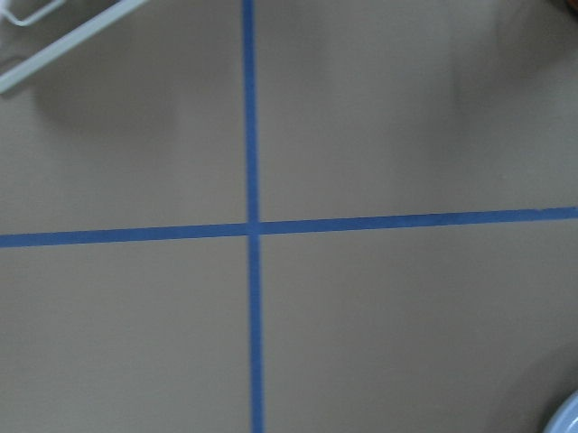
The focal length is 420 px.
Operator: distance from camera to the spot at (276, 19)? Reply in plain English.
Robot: Depth: 345 millimetres.
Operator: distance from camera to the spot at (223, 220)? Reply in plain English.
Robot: Depth: 332 millimetres.
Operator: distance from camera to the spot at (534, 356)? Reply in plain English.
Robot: Depth: 334 millimetres.
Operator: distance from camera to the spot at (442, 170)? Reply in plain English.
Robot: Depth: 341 millimetres.
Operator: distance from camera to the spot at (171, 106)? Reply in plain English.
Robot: Depth: 337 millimetres.
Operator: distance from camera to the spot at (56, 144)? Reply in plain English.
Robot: Depth: 332 millimetres.
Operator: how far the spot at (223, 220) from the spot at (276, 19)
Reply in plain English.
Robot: roughly 171 millimetres
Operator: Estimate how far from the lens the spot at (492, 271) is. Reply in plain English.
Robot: Estimated at 337 millimetres.
